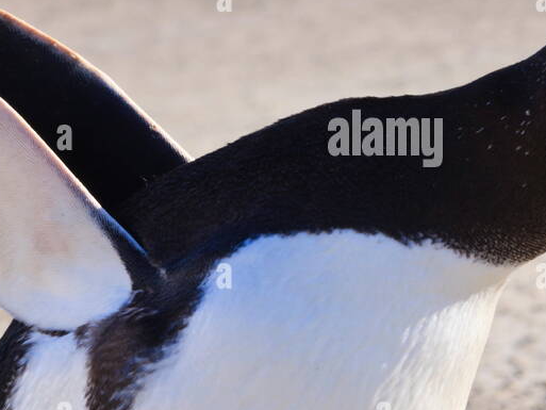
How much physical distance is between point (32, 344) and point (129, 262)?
0.67 feet

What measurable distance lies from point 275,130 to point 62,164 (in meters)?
0.31

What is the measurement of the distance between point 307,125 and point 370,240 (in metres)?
0.25

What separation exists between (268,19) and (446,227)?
1360cm

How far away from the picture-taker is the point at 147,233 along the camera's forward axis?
2.42 meters

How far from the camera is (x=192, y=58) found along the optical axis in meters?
14.4

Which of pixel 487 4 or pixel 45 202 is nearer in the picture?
pixel 45 202

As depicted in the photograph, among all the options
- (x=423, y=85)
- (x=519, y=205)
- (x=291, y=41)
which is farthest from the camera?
(x=291, y=41)

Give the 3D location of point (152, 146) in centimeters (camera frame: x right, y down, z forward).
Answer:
(-19, -9, 266)

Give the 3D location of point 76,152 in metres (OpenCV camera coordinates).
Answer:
(-0.31, -0.08, 2.61)

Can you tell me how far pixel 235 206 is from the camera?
230cm

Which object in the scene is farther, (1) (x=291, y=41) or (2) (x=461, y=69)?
(1) (x=291, y=41)

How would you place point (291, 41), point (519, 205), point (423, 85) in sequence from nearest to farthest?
point (519, 205) < point (423, 85) < point (291, 41)

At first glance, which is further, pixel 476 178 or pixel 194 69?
pixel 194 69

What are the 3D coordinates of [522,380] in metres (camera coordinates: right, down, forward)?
(0.88, 0.62, 5.78)

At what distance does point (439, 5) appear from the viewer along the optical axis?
15147 mm

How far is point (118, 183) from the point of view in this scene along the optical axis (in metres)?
2.61

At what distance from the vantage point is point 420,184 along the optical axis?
2.17 metres

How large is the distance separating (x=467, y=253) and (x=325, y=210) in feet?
0.66

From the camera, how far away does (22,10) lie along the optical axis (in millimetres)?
17324

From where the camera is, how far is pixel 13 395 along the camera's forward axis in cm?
238

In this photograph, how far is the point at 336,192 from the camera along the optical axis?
221 centimetres

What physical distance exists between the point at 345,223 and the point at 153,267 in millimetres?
297
